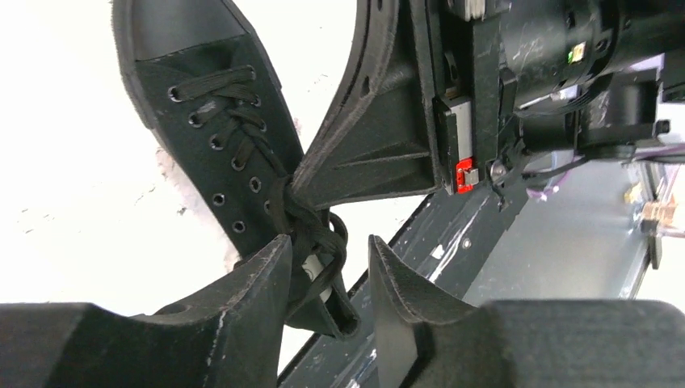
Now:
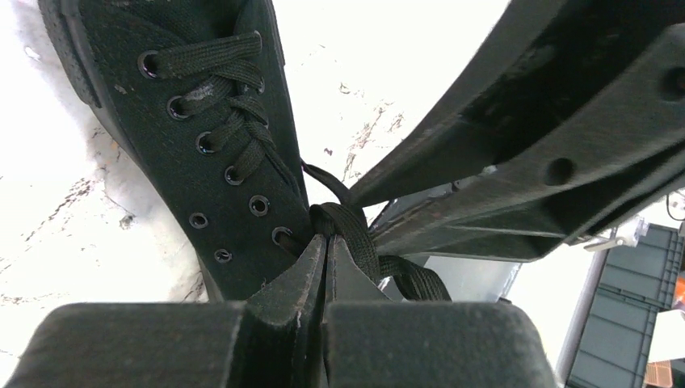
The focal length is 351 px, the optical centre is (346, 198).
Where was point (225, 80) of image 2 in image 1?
[224, 98]
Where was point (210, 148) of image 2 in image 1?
[219, 145]
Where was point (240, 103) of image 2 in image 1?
[236, 112]
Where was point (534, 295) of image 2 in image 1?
hidden
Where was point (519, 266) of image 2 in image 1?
[636, 287]
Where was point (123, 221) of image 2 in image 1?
[179, 212]
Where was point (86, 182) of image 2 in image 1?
[153, 183]
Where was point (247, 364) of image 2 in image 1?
on the gripper
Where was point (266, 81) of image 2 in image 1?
[262, 98]
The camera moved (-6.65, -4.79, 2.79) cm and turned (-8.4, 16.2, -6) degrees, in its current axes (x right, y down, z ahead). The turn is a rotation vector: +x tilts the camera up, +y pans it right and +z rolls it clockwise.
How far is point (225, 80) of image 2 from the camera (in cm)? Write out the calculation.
Match in image 1: (224, 98)
Lens distortion: small
Corrected for the turn = (224, 98) rotated by (8.4, -16.2, 6) degrees = (102, -4)
Shift in x = 102 - 225 = -123 px
Pixels from centre = 102 - 346 = -244 px
Depth = (focal length · move right - pixels from centre · move ahead) / shift = (351 · (-6.65) - (-244) · 2.79) / (-123) = (-2334.15 - (-680.76)) / (-123) = -1653.39 / (-123) = 13.4 cm
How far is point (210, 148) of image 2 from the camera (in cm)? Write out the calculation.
Match in image 1: (219, 145)
Lens distortion: small
Corrected for the turn = (219, 145) rotated by (8.4, -16.2, 6) degrees = (93, 55)
Shift in x = 93 - 210 = -117 px
Pixels from centre = 93 - 346 = -253 px
Depth = (focal length · move right - pixels from centre · move ahead) / shift = (351 · (-6.65) - (-253) · 2.79) / (-117) = (-2334.15 - (-705.87)) / (-117) = -1628.28 / (-117) = 13.9 cm
